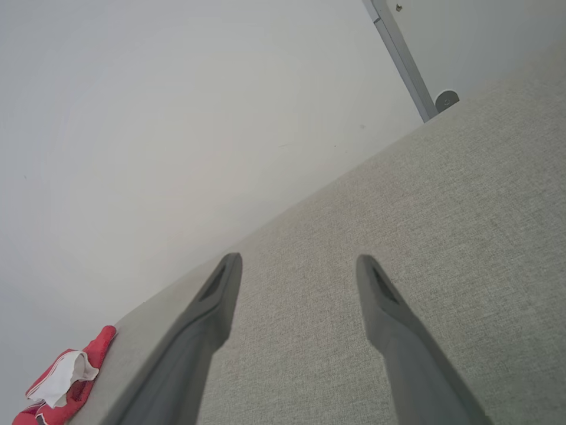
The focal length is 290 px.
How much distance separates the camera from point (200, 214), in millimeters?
It's roughly 691 mm from the lens.
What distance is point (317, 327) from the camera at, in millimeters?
230 mm, roughly.
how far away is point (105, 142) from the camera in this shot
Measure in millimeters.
Its depth is about 593 mm.
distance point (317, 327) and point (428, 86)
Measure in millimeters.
That's roughly 556 mm.
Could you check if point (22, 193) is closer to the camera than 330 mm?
No
